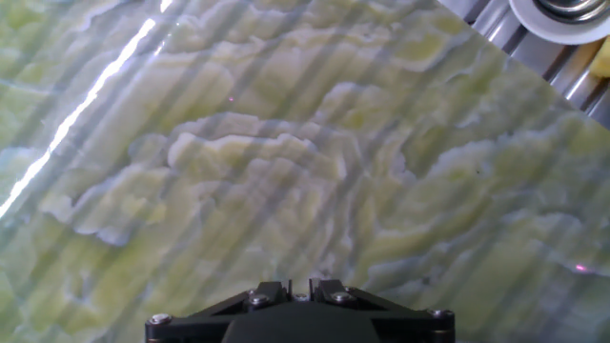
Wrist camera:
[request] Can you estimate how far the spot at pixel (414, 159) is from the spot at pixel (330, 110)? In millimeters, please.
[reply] Estimated: 77 mm.
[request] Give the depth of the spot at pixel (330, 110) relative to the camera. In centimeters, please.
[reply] Roughly 34 cm.
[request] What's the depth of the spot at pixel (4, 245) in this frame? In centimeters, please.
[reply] Maybe 34 cm.
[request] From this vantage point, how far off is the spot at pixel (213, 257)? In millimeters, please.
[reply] The camera is 339 mm from the spot at pixel (213, 257).
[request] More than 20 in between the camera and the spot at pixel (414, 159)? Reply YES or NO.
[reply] NO.
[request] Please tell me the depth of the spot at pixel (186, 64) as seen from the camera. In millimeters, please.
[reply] That's 344 mm.
